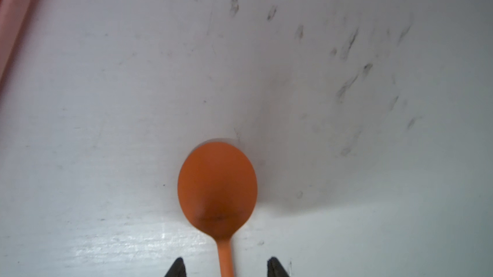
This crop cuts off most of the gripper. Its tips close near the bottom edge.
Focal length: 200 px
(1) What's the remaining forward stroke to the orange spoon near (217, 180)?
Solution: 0.019 m.
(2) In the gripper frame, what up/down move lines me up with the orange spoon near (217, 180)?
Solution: Up by 0.035 m.
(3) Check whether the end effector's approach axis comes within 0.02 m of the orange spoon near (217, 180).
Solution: No.
